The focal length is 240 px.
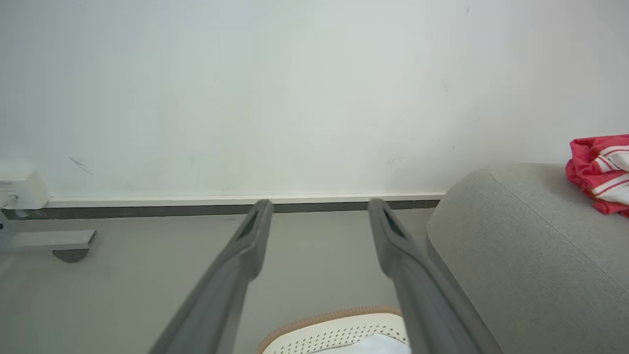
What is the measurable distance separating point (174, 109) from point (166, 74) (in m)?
0.074

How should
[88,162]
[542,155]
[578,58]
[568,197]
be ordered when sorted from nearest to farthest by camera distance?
[568,197], [88,162], [578,58], [542,155]

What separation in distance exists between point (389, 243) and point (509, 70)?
2.687ft

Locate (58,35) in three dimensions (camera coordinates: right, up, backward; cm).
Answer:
(-47.8, 28.4, -41.1)

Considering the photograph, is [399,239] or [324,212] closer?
[399,239]

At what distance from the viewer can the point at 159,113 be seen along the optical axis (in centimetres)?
53.4

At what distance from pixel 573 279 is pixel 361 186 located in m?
0.528

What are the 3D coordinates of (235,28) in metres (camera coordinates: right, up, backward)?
(-0.157, 0.317, -0.467)

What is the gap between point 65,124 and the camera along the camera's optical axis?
504 mm

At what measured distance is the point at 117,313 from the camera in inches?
18.96

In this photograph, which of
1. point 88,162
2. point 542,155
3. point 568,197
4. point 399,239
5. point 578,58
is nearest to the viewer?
point 399,239

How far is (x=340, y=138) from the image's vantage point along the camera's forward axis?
26.16 inches

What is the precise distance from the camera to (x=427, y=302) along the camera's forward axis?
0.064 metres

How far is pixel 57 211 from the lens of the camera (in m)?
0.607

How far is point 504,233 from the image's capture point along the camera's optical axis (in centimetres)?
44.2

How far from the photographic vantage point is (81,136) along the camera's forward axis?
0.527 metres

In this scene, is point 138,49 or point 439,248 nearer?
point 138,49

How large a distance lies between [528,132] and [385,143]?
52.5 cm

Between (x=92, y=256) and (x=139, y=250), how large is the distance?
105 millimetres

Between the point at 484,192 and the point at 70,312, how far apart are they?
0.899 metres

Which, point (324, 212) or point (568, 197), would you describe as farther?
point (324, 212)

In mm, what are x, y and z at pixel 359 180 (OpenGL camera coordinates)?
(146, 23, -772)

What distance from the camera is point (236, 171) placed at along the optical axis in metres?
0.666
